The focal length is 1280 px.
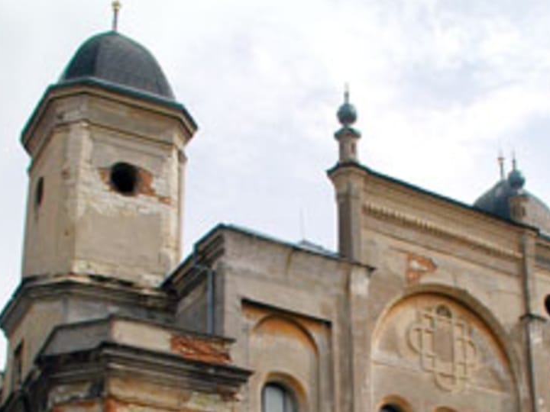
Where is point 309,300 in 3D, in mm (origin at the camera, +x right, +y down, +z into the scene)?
(646, 1767, 23838)

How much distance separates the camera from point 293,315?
23.5 metres

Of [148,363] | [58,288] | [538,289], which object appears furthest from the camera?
[538,289]

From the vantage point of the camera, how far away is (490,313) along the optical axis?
1046 inches

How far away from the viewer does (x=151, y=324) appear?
2153 cm

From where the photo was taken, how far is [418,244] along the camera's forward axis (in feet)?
85.6

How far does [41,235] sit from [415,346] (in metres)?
7.91

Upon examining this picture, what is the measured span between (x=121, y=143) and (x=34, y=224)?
2558 mm

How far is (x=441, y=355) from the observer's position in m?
25.6

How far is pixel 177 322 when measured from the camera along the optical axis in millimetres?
24696

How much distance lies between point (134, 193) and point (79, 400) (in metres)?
6.44

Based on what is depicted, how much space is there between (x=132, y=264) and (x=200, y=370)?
483cm

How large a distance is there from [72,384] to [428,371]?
758 cm

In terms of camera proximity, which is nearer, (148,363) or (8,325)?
(148,363)

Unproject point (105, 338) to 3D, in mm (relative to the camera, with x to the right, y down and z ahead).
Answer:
(-2795, 2189, 21238)

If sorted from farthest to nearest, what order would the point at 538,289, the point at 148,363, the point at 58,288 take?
1. the point at 538,289
2. the point at 58,288
3. the point at 148,363

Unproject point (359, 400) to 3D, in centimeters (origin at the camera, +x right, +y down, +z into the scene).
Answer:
(155, 356, 2350)

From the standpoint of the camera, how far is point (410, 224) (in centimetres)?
2603

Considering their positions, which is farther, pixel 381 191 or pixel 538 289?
pixel 538 289

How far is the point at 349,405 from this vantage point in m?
23.4

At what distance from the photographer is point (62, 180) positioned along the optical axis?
85.3ft

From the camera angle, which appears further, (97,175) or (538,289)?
(538,289)

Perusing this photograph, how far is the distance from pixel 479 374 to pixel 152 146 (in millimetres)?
8207
